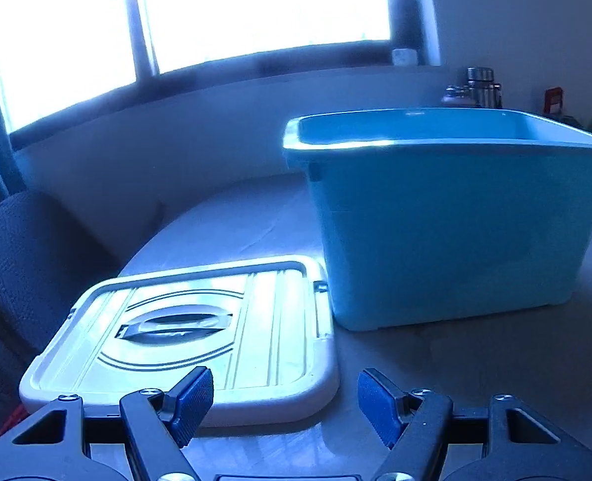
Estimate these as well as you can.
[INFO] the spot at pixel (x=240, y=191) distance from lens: 801 millimeters
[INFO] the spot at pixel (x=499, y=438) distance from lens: 66 millimeters
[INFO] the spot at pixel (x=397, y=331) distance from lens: 325 millimeters
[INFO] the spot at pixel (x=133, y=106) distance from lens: 812 millimeters
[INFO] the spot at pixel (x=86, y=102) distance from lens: 887 millimeters
